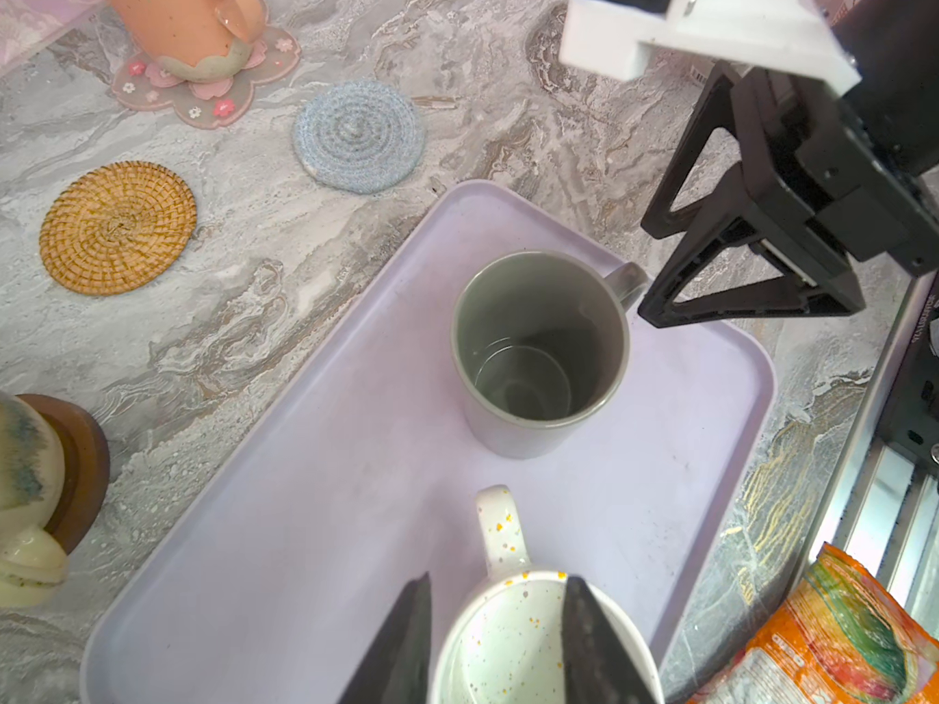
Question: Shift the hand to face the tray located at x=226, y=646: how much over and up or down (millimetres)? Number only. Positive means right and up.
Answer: -151, -172

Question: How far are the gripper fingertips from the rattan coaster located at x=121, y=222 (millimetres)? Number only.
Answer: 396

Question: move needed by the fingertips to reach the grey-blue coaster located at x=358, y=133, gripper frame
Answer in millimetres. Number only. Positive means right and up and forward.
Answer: -113, 58, 344

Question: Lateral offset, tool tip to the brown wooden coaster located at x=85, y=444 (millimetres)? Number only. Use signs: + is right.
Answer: -254

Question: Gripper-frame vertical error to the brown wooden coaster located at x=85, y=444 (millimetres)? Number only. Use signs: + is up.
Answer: -94

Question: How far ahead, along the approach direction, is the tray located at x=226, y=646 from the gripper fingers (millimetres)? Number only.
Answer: 94

